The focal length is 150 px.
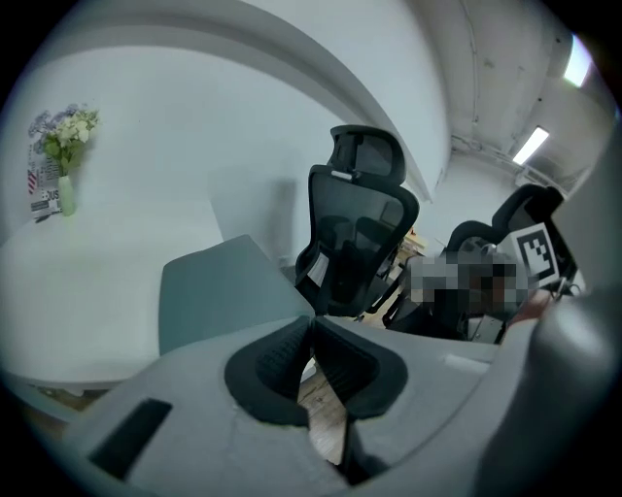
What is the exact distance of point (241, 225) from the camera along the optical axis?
66.7cm

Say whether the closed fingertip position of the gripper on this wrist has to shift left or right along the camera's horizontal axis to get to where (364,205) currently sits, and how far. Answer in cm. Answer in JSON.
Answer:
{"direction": "right", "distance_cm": 17.7}

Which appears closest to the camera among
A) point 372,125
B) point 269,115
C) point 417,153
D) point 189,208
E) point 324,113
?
point 189,208

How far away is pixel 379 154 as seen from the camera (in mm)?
401

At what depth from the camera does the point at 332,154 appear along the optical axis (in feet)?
1.511

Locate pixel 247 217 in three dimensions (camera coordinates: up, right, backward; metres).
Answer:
(0.138, -0.310, -0.669)

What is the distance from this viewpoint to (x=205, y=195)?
498 millimetres

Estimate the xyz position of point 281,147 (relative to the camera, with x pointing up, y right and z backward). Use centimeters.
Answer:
(46.0, -13.9, -59.6)

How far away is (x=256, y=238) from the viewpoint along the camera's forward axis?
0.754 metres

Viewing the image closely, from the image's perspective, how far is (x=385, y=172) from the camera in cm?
41.7

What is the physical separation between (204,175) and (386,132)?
0.644m

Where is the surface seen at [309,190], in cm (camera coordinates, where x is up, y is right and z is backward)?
(27.9, -0.9, -70.8)

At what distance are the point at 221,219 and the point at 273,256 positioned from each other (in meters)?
0.398

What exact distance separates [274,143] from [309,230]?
0.575 metres

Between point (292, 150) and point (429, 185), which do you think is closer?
point (292, 150)

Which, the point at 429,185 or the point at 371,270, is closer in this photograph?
the point at 371,270

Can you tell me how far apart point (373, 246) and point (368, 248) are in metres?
0.027

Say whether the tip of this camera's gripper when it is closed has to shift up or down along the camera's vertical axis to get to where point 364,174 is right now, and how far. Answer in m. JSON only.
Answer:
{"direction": "up", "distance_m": 0.291}

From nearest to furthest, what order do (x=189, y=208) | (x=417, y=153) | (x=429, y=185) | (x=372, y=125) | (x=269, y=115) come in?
(x=189, y=208) → (x=269, y=115) → (x=372, y=125) → (x=417, y=153) → (x=429, y=185)

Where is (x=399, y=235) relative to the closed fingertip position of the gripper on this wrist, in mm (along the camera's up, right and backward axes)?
(88, 274, -316)

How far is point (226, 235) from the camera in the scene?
0.641 m

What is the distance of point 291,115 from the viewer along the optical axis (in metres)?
0.534

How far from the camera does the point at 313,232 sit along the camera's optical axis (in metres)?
0.784

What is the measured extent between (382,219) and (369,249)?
0.131m

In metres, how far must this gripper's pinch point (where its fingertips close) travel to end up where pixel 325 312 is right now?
0.667

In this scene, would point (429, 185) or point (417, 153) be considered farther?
point (429, 185)

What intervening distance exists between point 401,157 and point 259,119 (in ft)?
1.835
